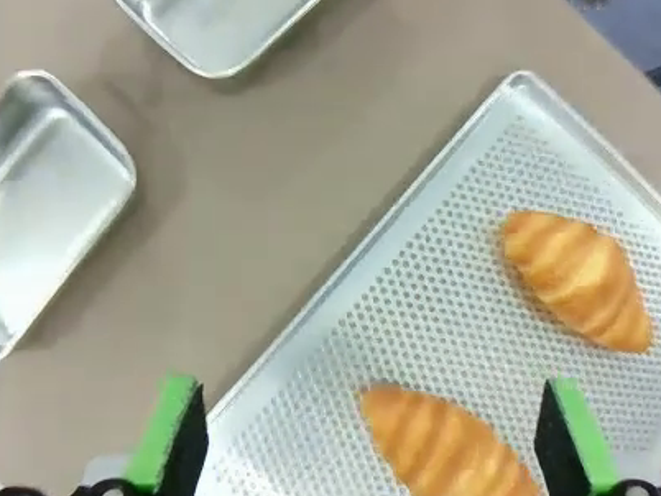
Determine the additional camera distance of the point at column 563, row 38 over the point at column 413, row 426.
Approximately 6.1 centimeters
What's the straight distance from the point at column 415, row 388 over to the point at column 431, row 12?
Approximately 28.3 centimeters
I want to know how far the point at column 313, row 61 is from the point at column 651, row 217.
Approximately 29.4 centimeters
the depth at the point at column 313, row 61?
Approximately 42.3 centimeters
i need the depth for the point at column 651, row 217
Approximately 43.0 centimeters
I'd like the distance from the camera to the point at column 415, row 388.
Approximately 41.3 centimeters
